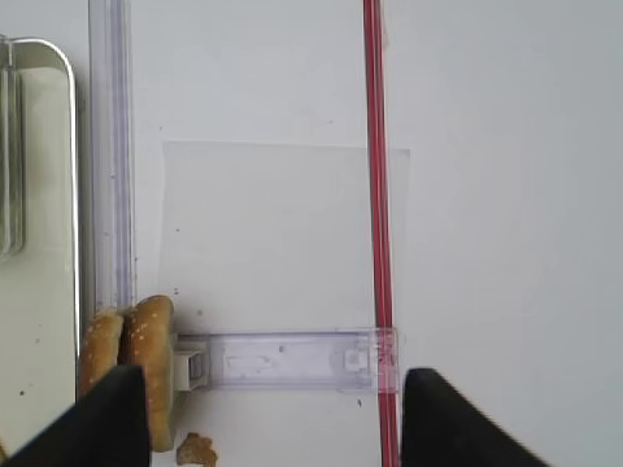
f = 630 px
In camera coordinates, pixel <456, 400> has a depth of 4.0 inches.
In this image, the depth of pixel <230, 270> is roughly 15.7 inches.
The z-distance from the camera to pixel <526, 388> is 15.0 inches.
